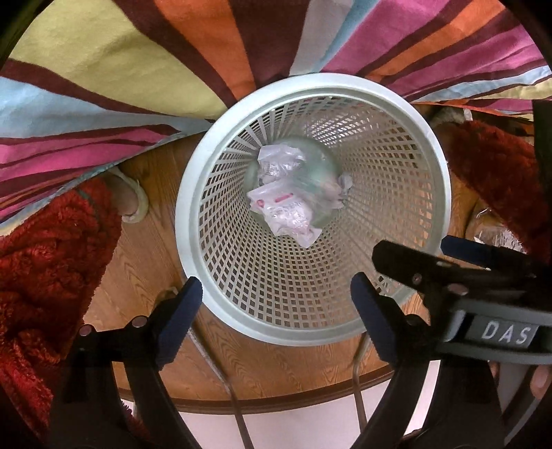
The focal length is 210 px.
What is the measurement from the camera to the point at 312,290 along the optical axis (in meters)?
0.26

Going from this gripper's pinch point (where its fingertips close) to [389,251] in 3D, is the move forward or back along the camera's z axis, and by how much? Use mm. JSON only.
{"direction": "back", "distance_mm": 35}

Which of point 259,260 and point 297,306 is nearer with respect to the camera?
point 297,306

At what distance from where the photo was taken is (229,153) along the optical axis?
0.519 ft

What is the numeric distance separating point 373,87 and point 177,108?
129 mm

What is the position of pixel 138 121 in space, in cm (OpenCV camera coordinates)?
(-8.6, -6.4, 10.1)

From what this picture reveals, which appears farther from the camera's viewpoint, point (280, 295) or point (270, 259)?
point (270, 259)

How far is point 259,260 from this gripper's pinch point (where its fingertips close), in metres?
0.15

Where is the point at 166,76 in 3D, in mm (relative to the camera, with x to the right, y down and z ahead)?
(-45, -62, 64)

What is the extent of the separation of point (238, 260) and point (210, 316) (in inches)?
12.42

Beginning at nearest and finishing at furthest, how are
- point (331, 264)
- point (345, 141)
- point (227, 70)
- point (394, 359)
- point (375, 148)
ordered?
point (394, 359)
point (227, 70)
point (375, 148)
point (345, 141)
point (331, 264)

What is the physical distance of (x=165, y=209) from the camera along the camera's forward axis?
0.37 meters

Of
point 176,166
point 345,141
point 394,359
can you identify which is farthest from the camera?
point 176,166

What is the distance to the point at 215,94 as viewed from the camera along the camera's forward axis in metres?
0.11

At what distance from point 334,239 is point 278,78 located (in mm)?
261

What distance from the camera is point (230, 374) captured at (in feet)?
1.88

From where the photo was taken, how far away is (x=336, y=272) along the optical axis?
10.81 inches

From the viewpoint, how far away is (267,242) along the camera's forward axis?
0.32 metres

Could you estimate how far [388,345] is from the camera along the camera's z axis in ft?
0.20

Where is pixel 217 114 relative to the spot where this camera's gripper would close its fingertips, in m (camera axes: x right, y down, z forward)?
(-0.042, -0.115, 0.005)

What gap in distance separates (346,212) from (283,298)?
177mm

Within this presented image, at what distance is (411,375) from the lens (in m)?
0.04

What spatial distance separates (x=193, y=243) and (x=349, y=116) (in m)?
0.18

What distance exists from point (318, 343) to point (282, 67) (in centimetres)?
24.1

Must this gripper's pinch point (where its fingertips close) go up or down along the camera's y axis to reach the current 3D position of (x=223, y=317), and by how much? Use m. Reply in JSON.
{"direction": "down", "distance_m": 0.049}

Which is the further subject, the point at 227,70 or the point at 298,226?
the point at 298,226

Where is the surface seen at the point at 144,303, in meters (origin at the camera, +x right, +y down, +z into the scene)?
(-0.336, 0.201, 0.438)
